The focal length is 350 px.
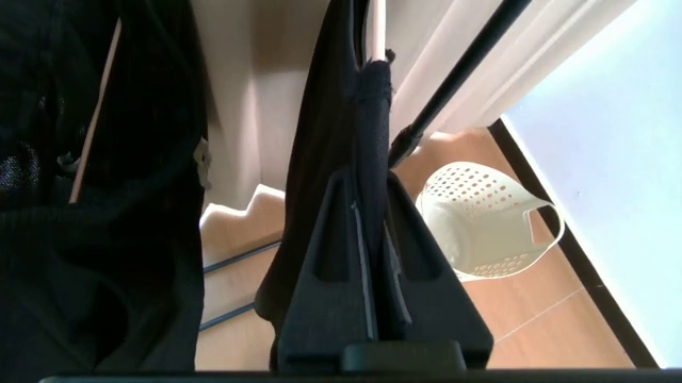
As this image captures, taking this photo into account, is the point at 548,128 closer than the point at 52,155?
No

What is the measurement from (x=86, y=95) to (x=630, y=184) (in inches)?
57.65

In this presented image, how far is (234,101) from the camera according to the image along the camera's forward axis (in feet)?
2.240

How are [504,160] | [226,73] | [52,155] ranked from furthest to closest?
[504,160] > [226,73] > [52,155]

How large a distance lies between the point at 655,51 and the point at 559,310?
0.932 meters

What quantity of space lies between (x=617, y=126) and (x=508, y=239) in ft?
1.697

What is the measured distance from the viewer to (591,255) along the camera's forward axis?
132.7 centimetres

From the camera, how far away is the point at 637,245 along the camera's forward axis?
1.170m

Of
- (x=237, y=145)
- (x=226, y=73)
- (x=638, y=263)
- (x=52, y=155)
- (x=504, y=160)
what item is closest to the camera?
(x=52, y=155)

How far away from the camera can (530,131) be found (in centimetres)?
142.3

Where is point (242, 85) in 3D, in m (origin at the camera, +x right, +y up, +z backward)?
(-0.184, 0.207, -0.671)

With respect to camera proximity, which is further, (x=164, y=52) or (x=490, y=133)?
(x=490, y=133)

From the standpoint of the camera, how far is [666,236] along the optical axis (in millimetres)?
1086

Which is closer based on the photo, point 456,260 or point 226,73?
point 226,73

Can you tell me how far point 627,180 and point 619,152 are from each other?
9.7 centimetres

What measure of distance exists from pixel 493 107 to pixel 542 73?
21.9 centimetres

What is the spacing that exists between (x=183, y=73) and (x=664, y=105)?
132.1 cm

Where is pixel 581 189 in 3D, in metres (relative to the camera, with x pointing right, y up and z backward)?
(0.929, 0.006, -1.290)

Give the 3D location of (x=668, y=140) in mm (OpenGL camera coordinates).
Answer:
(991, 150, -1013)

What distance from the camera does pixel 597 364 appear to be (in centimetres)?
127.3

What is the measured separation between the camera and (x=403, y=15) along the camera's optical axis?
0.615 metres

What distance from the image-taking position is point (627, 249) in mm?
1206

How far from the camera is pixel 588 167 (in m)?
1.243
